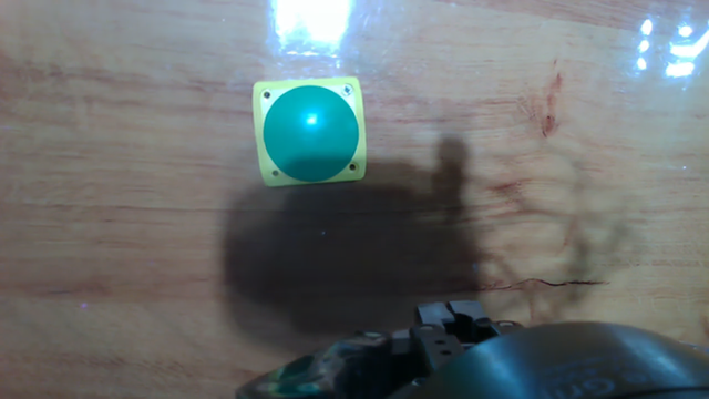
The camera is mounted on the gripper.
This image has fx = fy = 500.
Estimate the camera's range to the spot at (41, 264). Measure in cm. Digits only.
41.1
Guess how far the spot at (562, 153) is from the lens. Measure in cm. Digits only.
43.0
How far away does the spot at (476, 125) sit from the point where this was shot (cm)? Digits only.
41.8
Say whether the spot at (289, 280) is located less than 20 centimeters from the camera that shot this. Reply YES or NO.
NO
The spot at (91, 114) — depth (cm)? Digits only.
38.8
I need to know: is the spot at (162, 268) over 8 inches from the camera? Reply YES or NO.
YES
